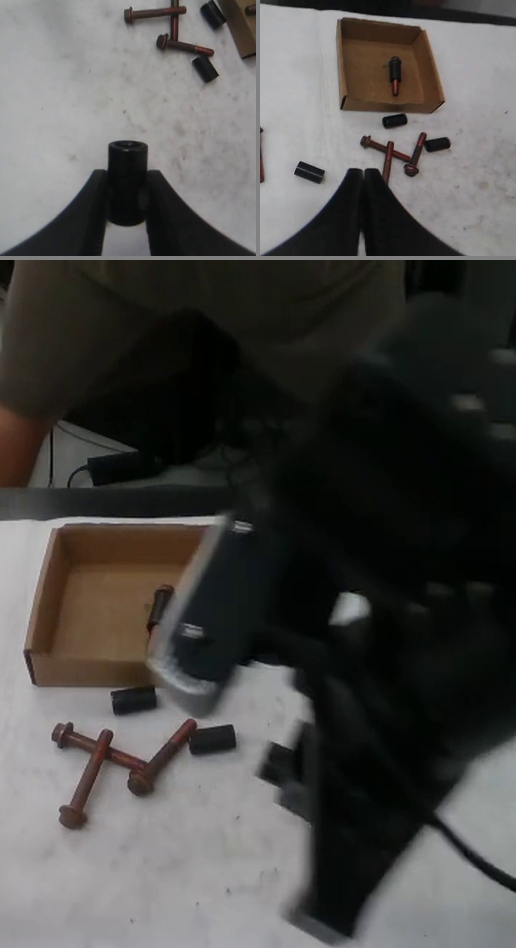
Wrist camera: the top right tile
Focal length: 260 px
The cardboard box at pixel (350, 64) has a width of 6.1 in.
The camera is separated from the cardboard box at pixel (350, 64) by 17.0 in.
